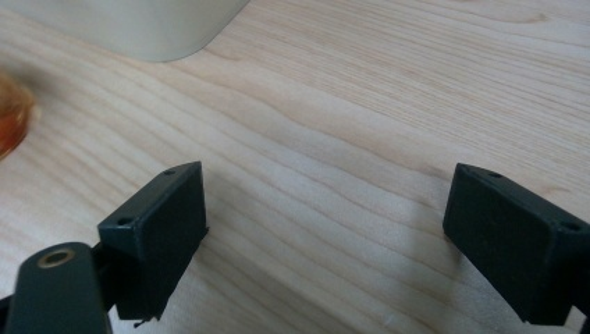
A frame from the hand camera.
Camera distance of pixel column 471, row 188? No need to be exact.
about 79 millimeters

Is distance camera to pixel column 358, row 178 smaller than 60 millimeters? Yes or no?
no

Which has the larger depth value, pixel column 180, row 312 or pixel column 234, row 169?
pixel column 234, row 169

Depth difference? pixel column 416, row 163 vs. pixel column 297, row 295. No need to be exact.
about 20 millimeters

Measure the straight-line distance from pixel column 471, row 188 to pixel column 180, row 312. No need to be exact.
about 90 millimeters

What's the as-the-crow-flies distance from pixel column 358, row 178 to pixel column 416, row 163? No need to be exact.
about 23 millimeters

What's the straight distance from pixel column 234, row 169 over to pixel column 297, row 295? No need to be exact.
about 49 millimeters

